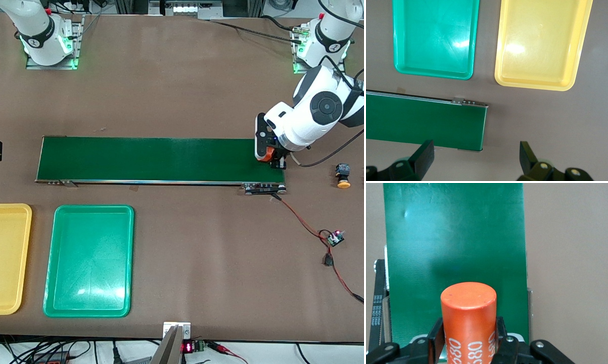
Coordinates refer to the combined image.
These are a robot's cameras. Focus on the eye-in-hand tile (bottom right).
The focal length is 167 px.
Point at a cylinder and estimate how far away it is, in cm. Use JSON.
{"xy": [468, 323], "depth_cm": 12.1}
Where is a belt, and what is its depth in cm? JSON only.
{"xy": [454, 235], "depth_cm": 17.8}
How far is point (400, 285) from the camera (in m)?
0.173
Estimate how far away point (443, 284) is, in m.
0.178
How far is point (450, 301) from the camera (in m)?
0.124
